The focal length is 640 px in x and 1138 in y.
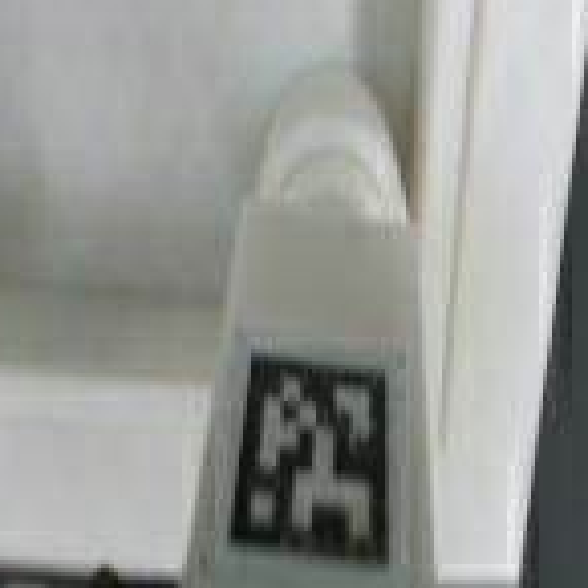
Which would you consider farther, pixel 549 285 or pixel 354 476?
pixel 549 285

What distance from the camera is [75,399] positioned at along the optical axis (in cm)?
14.3

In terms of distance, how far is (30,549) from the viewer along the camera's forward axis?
5.95 inches

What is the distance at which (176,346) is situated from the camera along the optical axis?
0.493ft

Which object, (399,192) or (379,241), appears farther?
(399,192)

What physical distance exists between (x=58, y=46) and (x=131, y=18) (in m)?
0.017

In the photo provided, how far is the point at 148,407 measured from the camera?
142mm

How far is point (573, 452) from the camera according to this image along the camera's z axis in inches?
6.72

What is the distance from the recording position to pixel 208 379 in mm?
143

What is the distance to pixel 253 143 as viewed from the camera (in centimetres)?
15.4

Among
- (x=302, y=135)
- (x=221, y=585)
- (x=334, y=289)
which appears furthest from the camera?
(x=302, y=135)

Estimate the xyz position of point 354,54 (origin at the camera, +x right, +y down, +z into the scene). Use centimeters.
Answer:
(1.4, -3.1, 14.9)

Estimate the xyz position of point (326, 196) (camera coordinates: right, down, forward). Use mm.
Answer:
(6, -11, 123)

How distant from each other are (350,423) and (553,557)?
4.52 inches

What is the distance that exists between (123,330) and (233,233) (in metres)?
0.029

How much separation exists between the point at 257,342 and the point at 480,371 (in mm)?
60

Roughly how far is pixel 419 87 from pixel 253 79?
0.039m

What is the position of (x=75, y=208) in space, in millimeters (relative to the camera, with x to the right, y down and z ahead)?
(-52, -12, 160)

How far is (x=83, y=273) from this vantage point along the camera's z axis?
6.43 inches

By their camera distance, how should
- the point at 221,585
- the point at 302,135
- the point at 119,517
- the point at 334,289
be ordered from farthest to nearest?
the point at 119,517
the point at 302,135
the point at 334,289
the point at 221,585

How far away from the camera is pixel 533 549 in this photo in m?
0.178

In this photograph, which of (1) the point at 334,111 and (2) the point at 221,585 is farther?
(1) the point at 334,111

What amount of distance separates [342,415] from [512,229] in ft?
0.185
